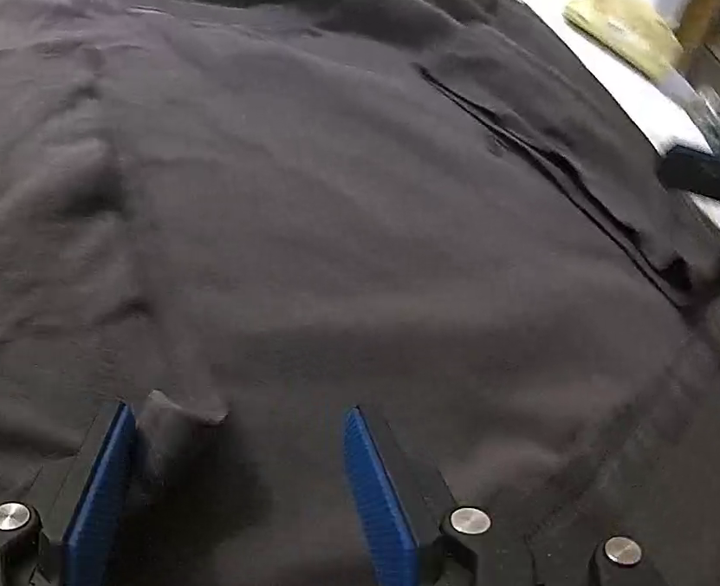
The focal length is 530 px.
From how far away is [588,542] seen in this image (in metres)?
0.149

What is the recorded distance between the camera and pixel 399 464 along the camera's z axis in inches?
3.60

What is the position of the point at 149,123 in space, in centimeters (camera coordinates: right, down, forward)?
(-7.5, -6.2, 17.6)

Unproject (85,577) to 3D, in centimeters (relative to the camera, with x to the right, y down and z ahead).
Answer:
(-3.7, 4.2, 6.1)

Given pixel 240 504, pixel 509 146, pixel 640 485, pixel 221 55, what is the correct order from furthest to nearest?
pixel 509 146 → pixel 221 55 → pixel 640 485 → pixel 240 504

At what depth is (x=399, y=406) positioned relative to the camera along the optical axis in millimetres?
153

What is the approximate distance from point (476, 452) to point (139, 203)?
0.427 ft

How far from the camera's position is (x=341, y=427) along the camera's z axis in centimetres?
14.3

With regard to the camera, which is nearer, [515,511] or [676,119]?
[515,511]

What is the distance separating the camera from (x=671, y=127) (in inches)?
14.44

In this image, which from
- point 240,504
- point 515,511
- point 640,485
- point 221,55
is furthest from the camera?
point 221,55

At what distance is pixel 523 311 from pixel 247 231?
103 mm

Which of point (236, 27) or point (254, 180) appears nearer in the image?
point (254, 180)

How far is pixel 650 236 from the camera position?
0.826 ft

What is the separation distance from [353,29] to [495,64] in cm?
7.8

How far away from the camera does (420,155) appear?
21.8 cm

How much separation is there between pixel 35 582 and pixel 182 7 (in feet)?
0.819

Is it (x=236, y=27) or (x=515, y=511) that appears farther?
(x=236, y=27)

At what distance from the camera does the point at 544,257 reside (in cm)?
21.3

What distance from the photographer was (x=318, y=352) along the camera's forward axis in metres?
0.152

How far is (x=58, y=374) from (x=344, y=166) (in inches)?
4.99

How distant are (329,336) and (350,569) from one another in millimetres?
67

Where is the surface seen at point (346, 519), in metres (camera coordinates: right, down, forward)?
(-0.002, 0.058, 0.129)
